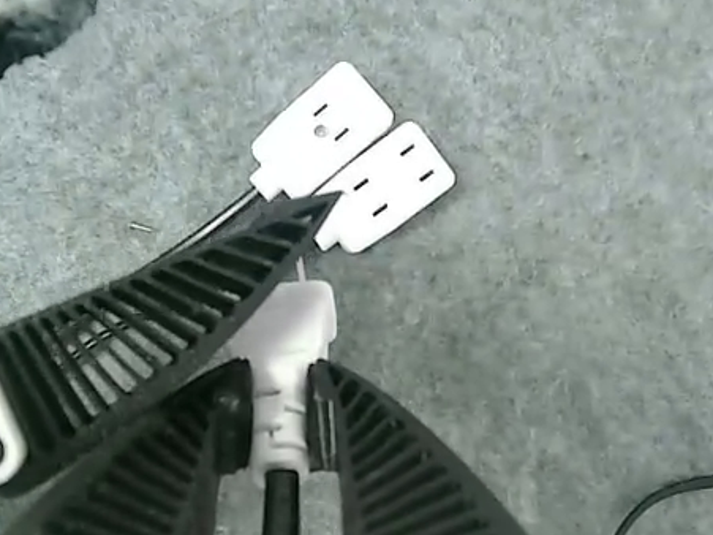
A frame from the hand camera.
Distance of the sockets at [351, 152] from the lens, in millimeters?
268
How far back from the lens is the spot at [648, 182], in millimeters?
306
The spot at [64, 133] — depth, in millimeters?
277
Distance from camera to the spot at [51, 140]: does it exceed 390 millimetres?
no
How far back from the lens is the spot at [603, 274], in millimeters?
301
